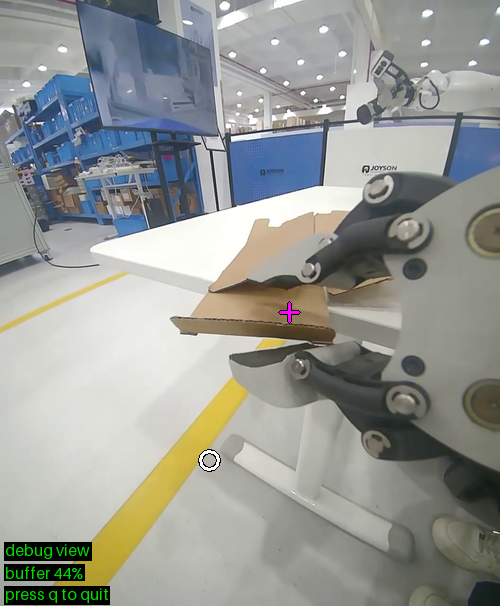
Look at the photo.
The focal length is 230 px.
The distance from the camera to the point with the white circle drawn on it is 2.1 ft.
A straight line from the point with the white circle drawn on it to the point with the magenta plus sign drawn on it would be 2.2 ft long.
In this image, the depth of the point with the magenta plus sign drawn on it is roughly 0.4 ft.
